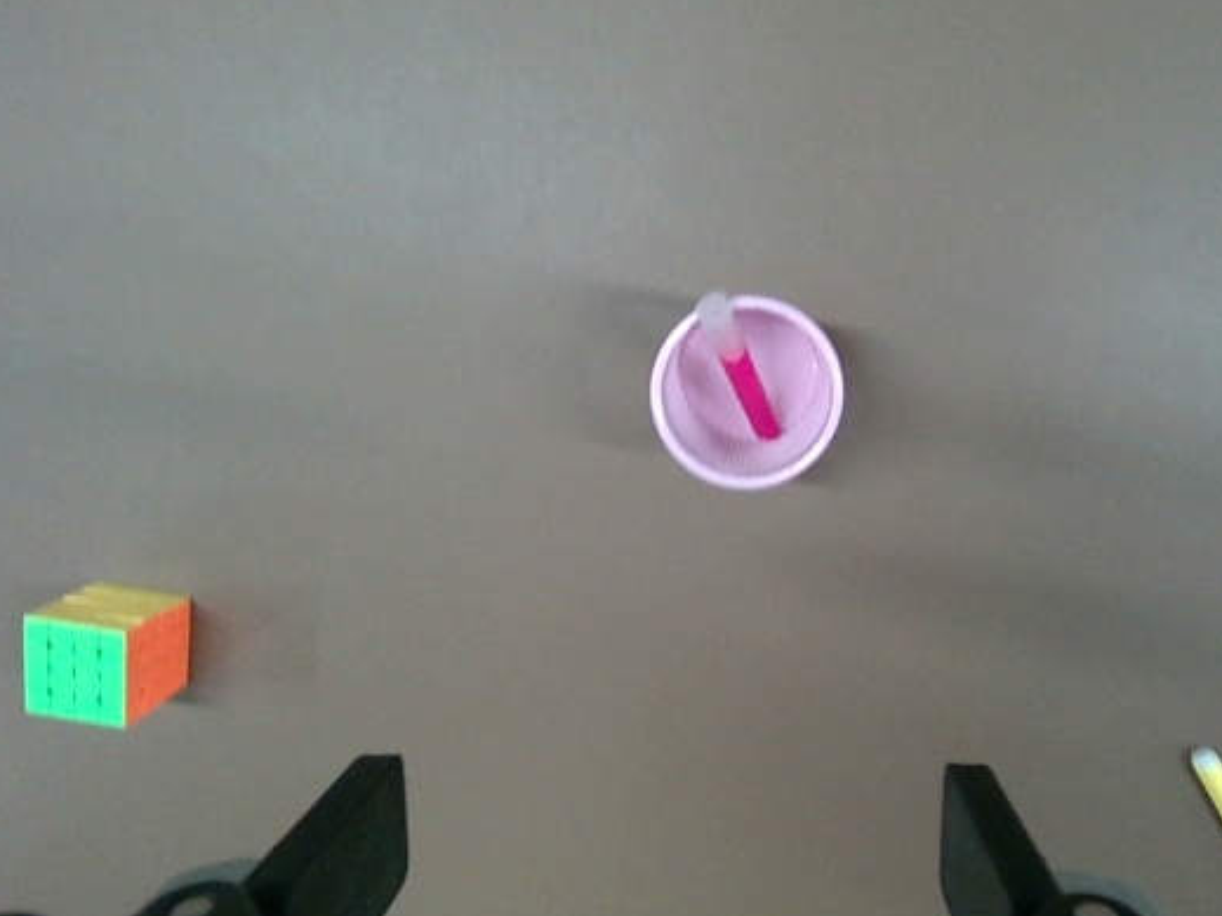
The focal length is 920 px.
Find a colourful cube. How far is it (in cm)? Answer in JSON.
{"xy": [109, 648], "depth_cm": 51.1}
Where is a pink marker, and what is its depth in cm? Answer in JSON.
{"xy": [716, 314], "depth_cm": 40.7}
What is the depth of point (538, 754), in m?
0.58
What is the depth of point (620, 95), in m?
0.49
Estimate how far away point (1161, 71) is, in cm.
47.9
